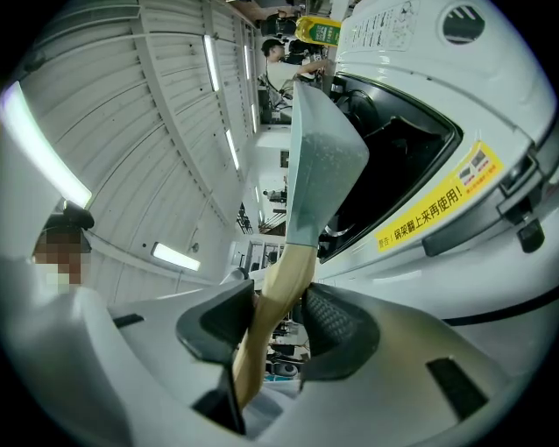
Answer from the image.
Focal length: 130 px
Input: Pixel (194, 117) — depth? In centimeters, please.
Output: ~203.0 cm.
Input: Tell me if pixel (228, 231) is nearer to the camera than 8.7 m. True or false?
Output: True.
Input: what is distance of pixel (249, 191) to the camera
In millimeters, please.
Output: ~4771 mm.
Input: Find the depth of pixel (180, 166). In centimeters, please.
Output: ~204.8 cm.
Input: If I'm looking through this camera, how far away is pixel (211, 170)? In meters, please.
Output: ~3.112 m.
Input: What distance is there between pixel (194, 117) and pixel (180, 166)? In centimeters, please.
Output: ~115.0 cm.
